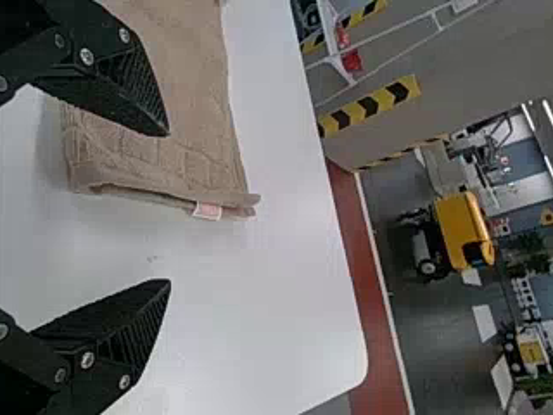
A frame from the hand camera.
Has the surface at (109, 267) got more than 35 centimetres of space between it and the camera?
No
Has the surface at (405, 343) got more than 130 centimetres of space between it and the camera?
Yes
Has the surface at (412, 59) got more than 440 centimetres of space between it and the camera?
No
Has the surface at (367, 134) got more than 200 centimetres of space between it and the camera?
Yes
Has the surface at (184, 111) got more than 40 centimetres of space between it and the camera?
No
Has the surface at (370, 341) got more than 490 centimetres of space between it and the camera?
No
